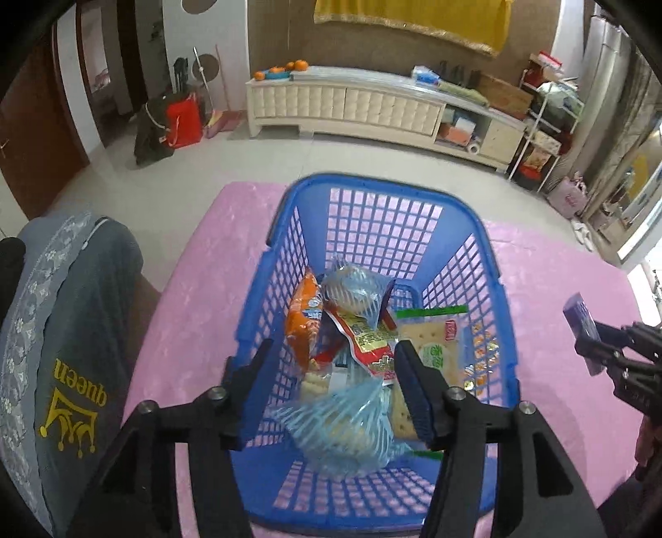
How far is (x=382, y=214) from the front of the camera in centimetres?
23.9

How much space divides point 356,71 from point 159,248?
4.636 feet

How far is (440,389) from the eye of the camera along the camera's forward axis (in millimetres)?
78

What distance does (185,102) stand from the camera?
3.568 feet

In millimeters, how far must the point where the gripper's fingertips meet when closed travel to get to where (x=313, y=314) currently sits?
71

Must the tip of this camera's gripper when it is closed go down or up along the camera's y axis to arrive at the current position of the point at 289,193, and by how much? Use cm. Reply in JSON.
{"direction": "up", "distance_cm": 10.4}

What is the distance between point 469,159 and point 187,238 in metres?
1.70

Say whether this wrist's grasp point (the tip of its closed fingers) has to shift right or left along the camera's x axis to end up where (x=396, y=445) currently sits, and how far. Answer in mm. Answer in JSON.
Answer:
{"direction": "right", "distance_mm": 47}

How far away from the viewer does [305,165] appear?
3.869 feet

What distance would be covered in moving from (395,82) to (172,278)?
4.577 ft

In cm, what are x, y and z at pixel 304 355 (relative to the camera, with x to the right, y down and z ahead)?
(-2.2, 5.6, 17.5)

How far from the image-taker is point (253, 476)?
0.10 metres

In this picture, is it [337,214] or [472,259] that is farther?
[337,214]

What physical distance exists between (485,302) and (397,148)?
1437 millimetres

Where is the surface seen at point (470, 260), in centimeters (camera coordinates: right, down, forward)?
(12.1, -1.6, 20.5)

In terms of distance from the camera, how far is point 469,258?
20.5 cm

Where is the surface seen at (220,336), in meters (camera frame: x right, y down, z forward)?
(-0.126, 0.065, 0.253)

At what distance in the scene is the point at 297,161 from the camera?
1202mm

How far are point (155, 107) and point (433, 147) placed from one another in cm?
174.8

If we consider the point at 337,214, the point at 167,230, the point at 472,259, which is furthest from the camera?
the point at 167,230

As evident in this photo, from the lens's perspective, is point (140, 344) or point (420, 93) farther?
point (420, 93)

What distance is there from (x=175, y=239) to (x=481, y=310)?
106.7 cm

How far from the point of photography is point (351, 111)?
1.20m

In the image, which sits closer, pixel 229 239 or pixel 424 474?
pixel 424 474

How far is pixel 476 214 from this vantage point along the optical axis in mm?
205

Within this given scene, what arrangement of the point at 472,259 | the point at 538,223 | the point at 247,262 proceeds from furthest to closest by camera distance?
the point at 538,223
the point at 247,262
the point at 472,259

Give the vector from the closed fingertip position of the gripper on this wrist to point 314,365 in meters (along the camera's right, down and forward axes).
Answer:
(-0.015, 0.031, 0.053)
